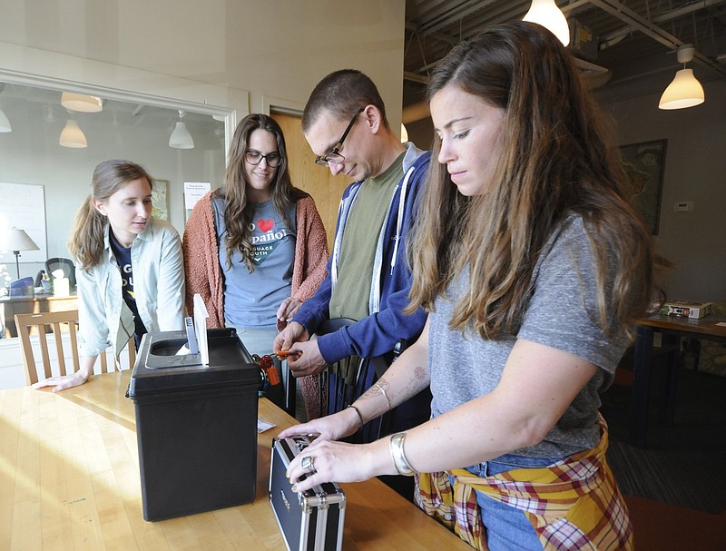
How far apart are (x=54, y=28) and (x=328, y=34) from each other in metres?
1.76

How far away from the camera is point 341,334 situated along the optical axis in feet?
4.04

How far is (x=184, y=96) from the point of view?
2.87m

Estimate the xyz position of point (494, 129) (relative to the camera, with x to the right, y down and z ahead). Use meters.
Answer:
(0.20, -0.22, 0.69)

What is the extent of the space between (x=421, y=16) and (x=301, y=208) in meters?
3.37

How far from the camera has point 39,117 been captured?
2637mm

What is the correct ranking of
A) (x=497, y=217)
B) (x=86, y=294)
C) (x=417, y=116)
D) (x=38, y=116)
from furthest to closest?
1. (x=417, y=116)
2. (x=38, y=116)
3. (x=86, y=294)
4. (x=497, y=217)

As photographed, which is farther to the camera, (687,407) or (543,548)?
(687,407)

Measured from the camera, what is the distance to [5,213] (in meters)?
2.64

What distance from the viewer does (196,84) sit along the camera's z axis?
2895mm

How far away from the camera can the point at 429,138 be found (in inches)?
294

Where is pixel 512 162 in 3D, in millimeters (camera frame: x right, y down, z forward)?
(212, -161, 646)

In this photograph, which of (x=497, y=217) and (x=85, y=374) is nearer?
(x=497, y=217)

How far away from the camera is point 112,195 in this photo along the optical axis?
5.72 feet

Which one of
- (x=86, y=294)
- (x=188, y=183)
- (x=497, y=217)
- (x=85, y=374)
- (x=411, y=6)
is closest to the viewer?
(x=497, y=217)

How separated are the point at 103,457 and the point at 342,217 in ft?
3.19

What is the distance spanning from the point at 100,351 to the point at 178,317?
0.96ft

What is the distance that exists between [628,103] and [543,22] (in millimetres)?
4033

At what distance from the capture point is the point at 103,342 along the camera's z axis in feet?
5.67

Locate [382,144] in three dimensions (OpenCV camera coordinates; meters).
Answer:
(0.06, -0.41, 1.41)

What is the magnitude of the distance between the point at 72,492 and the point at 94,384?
0.68 meters

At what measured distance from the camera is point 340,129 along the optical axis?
1.36 meters
